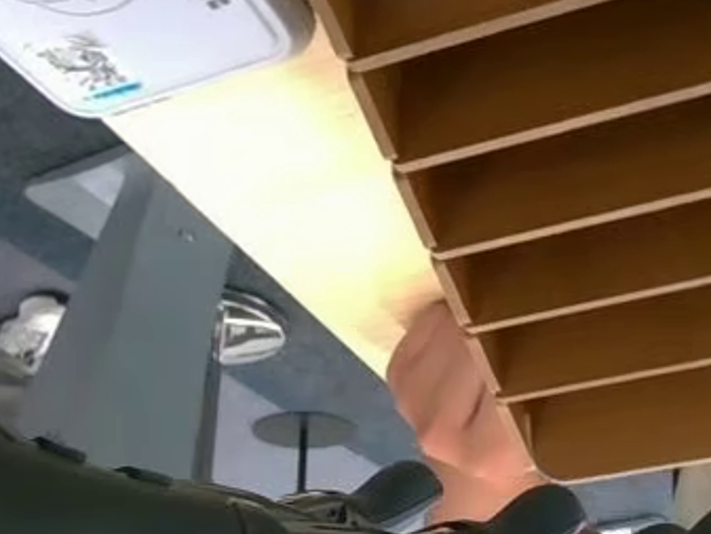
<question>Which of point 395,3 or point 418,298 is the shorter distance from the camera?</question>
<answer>point 395,3</answer>
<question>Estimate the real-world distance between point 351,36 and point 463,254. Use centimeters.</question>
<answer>7.0</answer>
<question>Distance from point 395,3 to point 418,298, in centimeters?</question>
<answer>26.1</answer>
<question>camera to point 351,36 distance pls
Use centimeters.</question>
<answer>19.4</answer>
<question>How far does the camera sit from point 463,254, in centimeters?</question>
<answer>24.0</answer>
